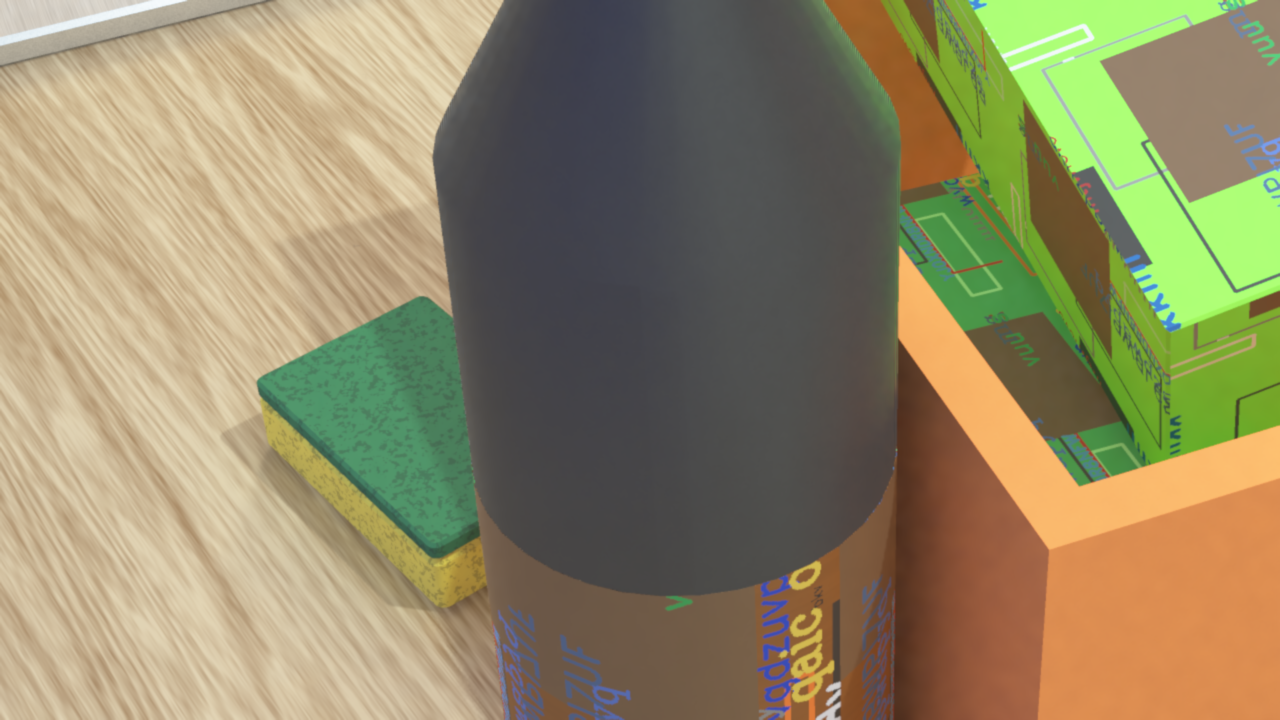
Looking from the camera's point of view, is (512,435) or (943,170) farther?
(943,170)

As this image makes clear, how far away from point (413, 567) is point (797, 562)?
0.235 m

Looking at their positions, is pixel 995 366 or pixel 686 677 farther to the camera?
pixel 995 366

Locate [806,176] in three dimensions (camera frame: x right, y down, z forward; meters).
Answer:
(0.029, -0.032, 0.461)

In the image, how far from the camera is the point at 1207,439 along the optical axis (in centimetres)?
61.9

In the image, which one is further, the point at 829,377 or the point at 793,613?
the point at 793,613

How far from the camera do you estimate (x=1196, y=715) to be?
21.27 inches

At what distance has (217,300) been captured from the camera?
0.835m

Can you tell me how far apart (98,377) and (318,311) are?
72mm

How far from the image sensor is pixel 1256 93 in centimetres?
61.0

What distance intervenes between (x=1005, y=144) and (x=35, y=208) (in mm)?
368

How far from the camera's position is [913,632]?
22.98 inches

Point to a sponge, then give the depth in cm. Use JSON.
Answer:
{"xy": [388, 442], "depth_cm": 74.0}

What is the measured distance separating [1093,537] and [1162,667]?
47 mm

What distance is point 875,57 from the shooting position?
0.780m

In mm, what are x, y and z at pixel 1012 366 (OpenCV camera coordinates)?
(96, 2, 675)

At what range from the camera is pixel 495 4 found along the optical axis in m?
0.960

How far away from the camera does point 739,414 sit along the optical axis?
47.9 centimetres
